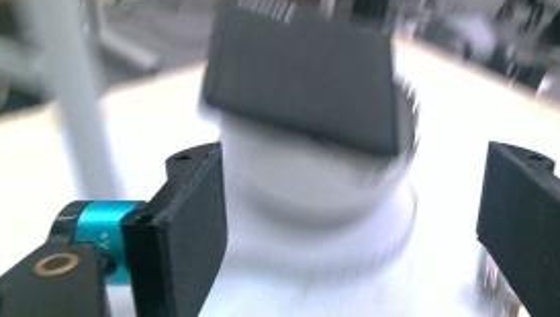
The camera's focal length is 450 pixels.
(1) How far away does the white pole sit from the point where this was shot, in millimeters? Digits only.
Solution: 178
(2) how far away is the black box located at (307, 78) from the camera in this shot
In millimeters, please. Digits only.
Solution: 248
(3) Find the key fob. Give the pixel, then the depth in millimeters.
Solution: key fob not visible
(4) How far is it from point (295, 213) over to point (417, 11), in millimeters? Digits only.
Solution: 2413
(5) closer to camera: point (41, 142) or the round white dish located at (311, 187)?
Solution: round white dish located at (311, 187)
